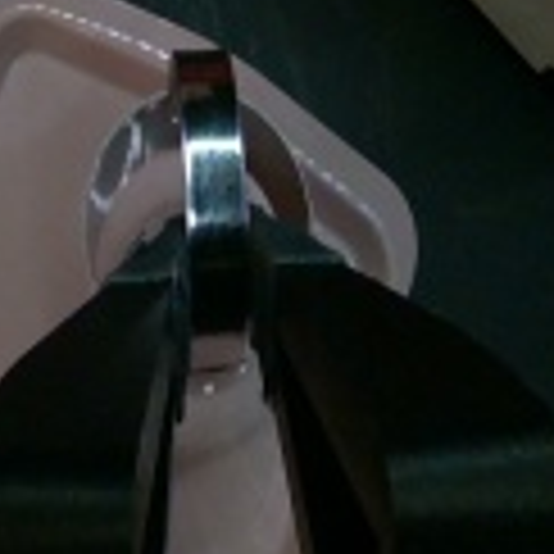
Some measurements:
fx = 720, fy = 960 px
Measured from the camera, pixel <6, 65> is 241 mm away.
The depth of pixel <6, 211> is 240 mm.
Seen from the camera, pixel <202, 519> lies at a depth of 247 mm.
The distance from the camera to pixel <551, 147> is 275 mm.
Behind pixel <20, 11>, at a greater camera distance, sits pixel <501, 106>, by 39 mm.
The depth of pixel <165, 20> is 245 mm.
